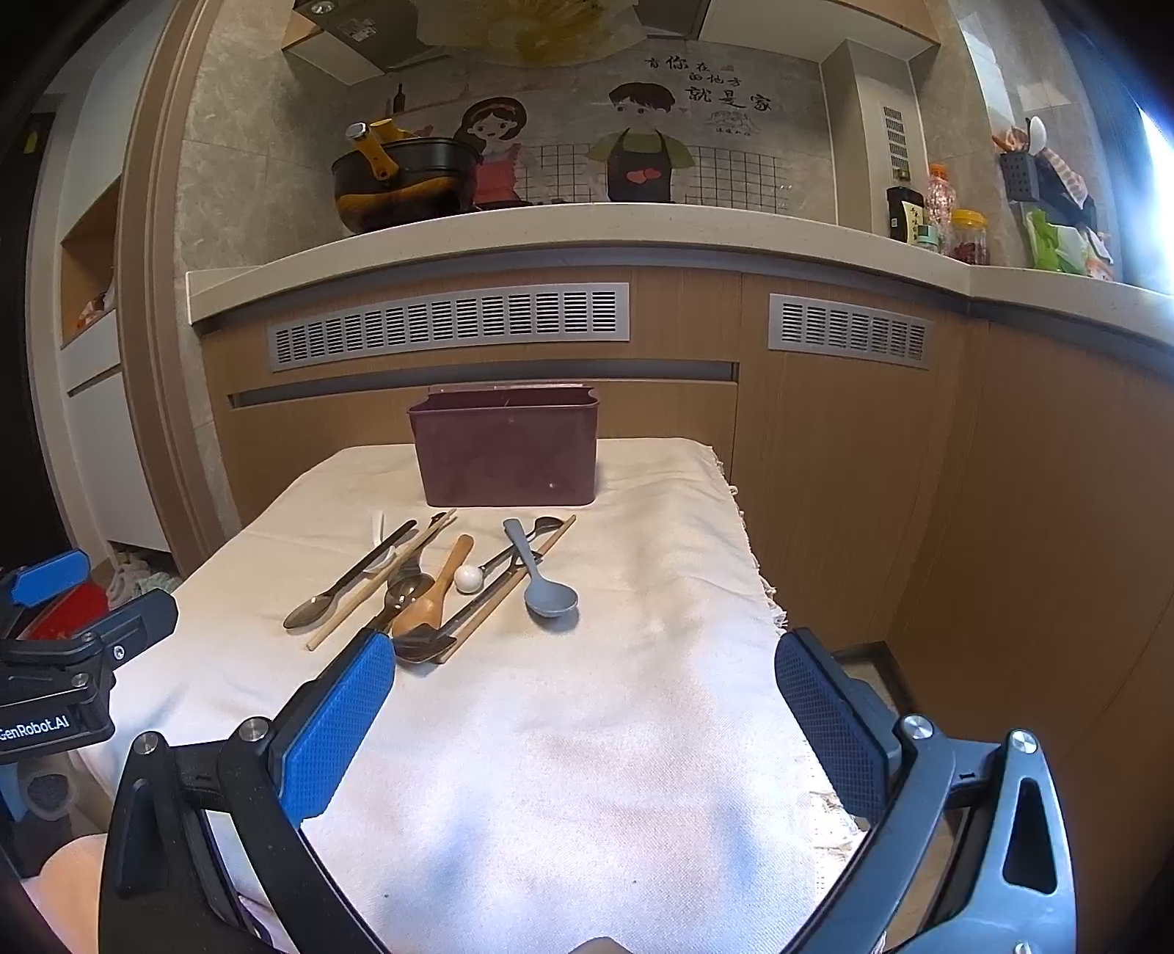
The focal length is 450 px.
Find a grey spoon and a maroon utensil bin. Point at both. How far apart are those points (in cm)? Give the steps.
Grey spoon: pixel (548, 597), depth: about 30.8 cm
Maroon utensil bin: pixel (486, 445), depth: about 42.3 cm
Difference in the image plane: about 13.7 cm
Depth difference = 42.3 - 30.8 = 11.5 cm
Total distance = sqrt(difference in the image plane^2 + depth difference^2) = sqrt(13.7^2 + 11.5^2) = 17.9 cm
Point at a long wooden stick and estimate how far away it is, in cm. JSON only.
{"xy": [425, 534], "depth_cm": 38.9}
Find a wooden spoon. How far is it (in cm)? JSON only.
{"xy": [430, 607], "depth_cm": 30.1}
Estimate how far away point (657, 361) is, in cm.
58.6
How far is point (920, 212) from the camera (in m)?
0.62
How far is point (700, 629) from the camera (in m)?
0.28
